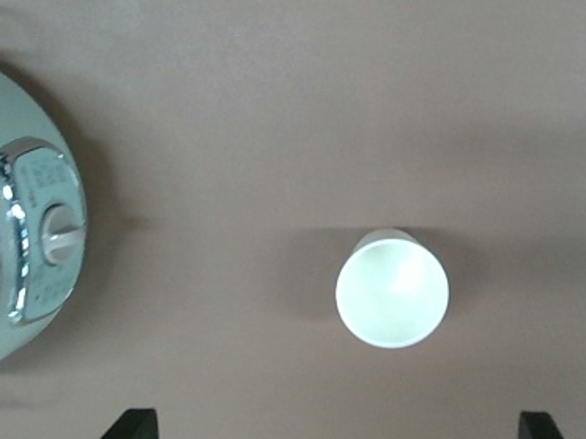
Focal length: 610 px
- I'd like the distance from the camera to the spot at x=456, y=206. Measure in meters.
= 0.48
- Where along the depth axis is the spot at x=202, y=219, counting from the camera (meters)?
= 0.50
- Identify whichever of the spot at x=489, y=398 and the spot at x=57, y=162 lies farther from the camera.
= spot at x=489, y=398
- How far away does the spot at x=243, y=431 sit from the point where this was shot (meters)?
= 0.54
- Judging from the image, how far is the spot at x=243, y=431 from the spot at x=456, y=206 (meters)?
= 0.27
